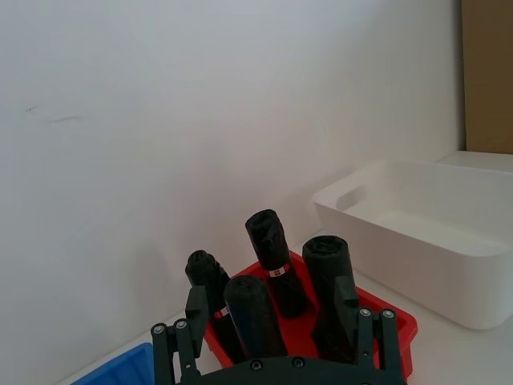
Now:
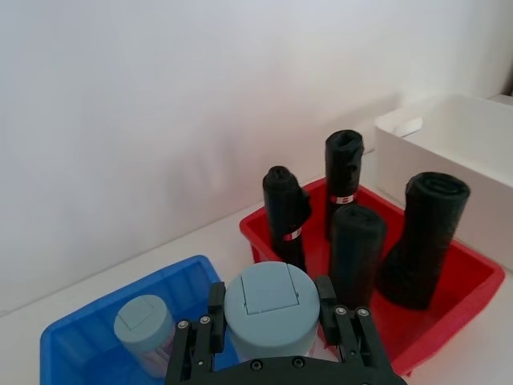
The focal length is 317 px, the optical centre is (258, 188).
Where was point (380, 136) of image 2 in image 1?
[317, 209]
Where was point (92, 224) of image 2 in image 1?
[60, 326]
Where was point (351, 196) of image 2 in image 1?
[282, 268]
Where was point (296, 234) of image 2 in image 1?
[226, 311]
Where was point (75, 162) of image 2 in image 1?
[41, 271]
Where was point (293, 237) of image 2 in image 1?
[224, 313]
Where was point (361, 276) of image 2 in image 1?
[259, 341]
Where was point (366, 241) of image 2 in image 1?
[249, 306]
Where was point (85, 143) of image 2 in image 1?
[49, 254]
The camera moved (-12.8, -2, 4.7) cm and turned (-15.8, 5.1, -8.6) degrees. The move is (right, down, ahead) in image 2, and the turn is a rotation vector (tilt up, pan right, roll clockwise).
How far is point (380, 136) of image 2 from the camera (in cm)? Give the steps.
In image 1: (317, 209)
Lens distortion: small
With the camera's turn undone = (317, 209) rotated by (15.8, -5.1, 8.6) degrees = (292, 128)
Parallax in x = 292 − 380 = -88 px
Pixels from centre = 292 − 258 = 34 px
Depth = (focal length × move right − pixels from centre × move ahead) ÷ parallax = (317 × (-12.8) − 34 × 4.7) ÷ (-88) = (-4057.6 − 159.8) ÷ (-88) = -4217.4 ÷ (-88) = 47.9 cm
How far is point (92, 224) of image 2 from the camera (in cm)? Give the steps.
In image 1: (60, 326)
Lens distortion: small
With the camera's turn undone = (60, 326) rotated by (15.8, -5.1, 8.6) degrees = (21, 204)
Parallax in x = 21 − 92 = -71 px
Pixels from centre = 21 − 258 = -237 px
Depth = (focal length × move right − pixels from centre × move ahead) ÷ parallax = (317 × (-12.8) − (-237) × 4.7) ÷ (-71) = (-4057.6 − (-1113.9)) ÷ (-71) = -2943.7 ÷ (-71) = 41.5 cm
